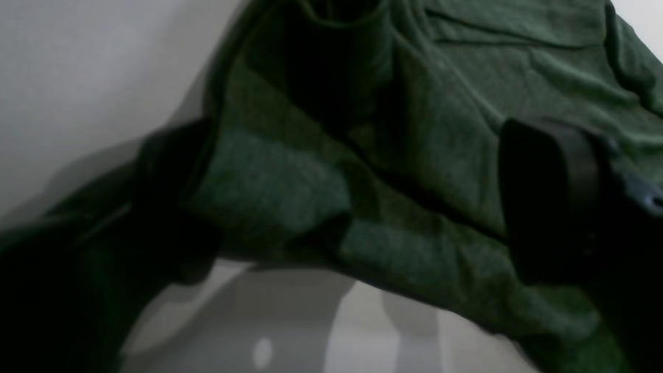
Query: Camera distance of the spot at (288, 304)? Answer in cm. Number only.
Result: 12.9
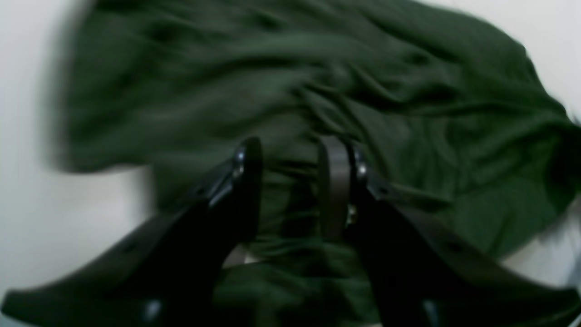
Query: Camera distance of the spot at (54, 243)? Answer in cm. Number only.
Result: 14.8
